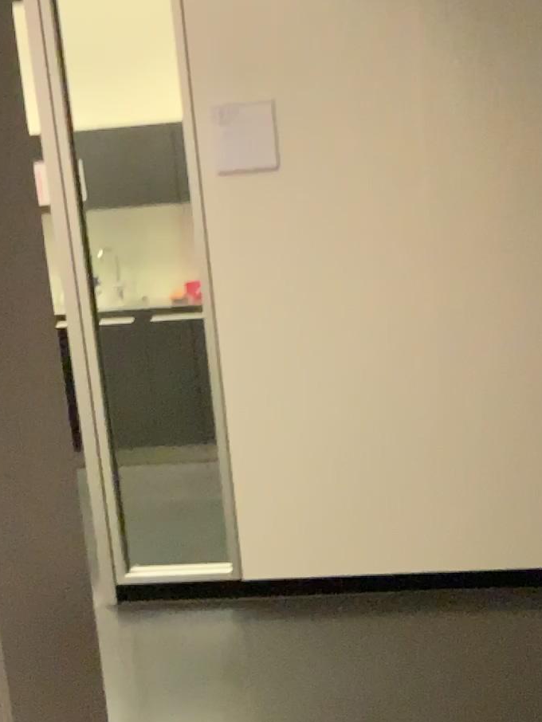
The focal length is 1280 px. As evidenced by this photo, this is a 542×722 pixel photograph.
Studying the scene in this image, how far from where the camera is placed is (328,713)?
341 centimetres

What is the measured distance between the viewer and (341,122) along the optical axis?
14.1 feet

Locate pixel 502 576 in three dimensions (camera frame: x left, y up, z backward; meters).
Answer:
(-0.81, -0.75, -4.37)

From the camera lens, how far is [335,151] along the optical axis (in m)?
4.30

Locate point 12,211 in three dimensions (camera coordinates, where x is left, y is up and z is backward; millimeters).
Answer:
(517, 296, -2644)

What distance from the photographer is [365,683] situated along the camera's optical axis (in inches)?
142

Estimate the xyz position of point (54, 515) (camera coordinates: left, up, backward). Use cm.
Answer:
(46, -33, -274)

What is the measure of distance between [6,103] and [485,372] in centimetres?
213

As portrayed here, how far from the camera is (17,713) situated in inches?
98.2

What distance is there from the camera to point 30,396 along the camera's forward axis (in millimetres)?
2654

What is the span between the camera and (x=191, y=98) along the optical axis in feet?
14.3

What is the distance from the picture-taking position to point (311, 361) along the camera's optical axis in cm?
440

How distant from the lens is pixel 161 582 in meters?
4.70
